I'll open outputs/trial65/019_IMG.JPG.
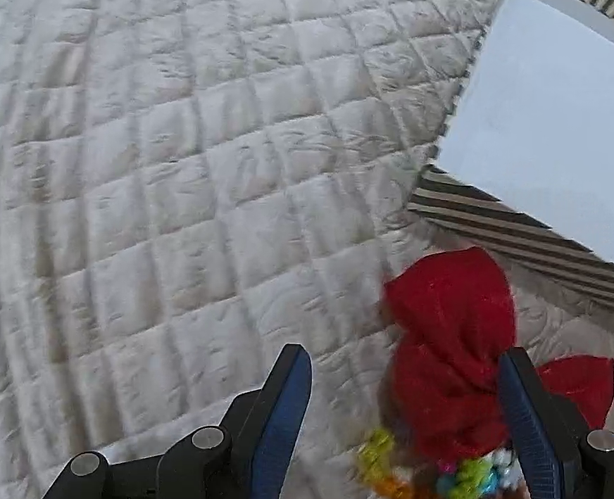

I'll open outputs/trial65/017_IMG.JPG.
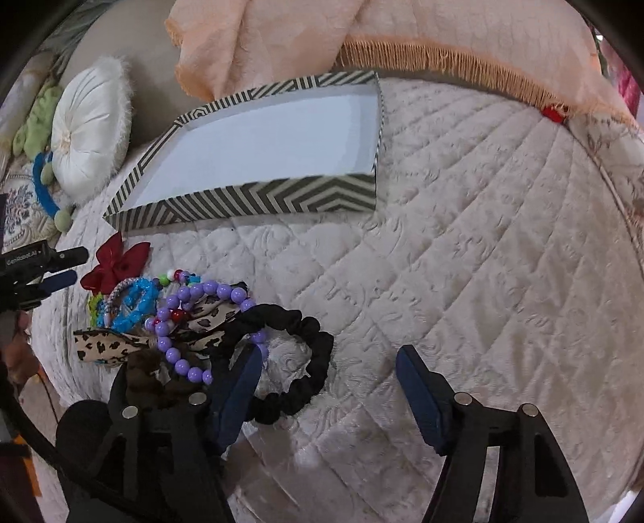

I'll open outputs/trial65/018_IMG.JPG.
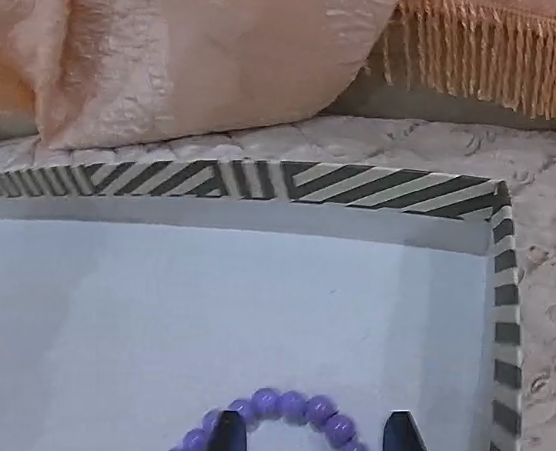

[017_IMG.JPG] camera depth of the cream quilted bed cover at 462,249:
141 mm
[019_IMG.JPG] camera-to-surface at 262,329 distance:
162 mm
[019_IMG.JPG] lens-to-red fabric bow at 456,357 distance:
139 mm
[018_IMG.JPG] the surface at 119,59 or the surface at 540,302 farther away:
The surface at 119,59
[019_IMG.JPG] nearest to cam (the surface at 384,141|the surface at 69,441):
The surface at 69,441
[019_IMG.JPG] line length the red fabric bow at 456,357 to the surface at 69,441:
152 mm
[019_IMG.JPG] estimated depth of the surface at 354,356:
159 mm
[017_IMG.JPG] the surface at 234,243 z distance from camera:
182 mm
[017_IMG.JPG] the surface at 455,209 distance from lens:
155 mm
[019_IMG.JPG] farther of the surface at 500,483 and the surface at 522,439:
The surface at 500,483
